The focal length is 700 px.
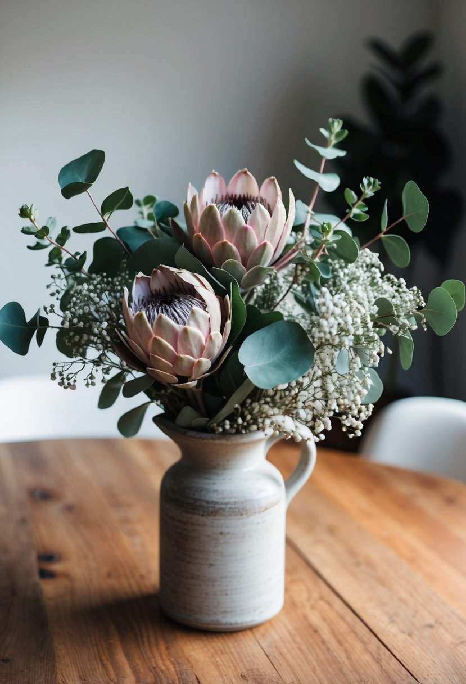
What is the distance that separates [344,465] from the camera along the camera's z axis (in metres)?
1.28

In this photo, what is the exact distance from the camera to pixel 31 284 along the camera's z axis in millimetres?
2789

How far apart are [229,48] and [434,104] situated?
2.85 ft

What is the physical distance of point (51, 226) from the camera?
2.38ft

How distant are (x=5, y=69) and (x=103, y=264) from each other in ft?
7.41

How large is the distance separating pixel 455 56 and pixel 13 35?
1.79 metres

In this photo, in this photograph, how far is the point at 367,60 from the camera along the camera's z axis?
9.90 feet

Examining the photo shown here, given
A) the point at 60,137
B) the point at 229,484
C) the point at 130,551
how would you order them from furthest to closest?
the point at 60,137, the point at 130,551, the point at 229,484

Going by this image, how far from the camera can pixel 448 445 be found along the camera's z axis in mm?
1386

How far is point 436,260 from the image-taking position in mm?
2771

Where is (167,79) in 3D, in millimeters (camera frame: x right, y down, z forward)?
(-268, -1067, 2840)

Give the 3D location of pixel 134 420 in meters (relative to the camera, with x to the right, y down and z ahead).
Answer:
(-0.11, 0.09, 0.79)

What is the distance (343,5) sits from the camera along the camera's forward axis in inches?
117

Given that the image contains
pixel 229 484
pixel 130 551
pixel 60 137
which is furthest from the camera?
pixel 60 137

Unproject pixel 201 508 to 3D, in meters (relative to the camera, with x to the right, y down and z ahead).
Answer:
(-0.03, 0.17, 0.73)

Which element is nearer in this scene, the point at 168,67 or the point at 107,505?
the point at 107,505

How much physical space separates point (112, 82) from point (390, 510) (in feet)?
7.38

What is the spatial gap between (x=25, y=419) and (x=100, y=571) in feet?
2.35

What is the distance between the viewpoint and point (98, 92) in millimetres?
2781

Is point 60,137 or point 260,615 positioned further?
point 60,137

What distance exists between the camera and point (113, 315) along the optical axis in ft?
2.30

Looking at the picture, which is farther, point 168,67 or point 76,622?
point 168,67

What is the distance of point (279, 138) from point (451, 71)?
0.79 meters
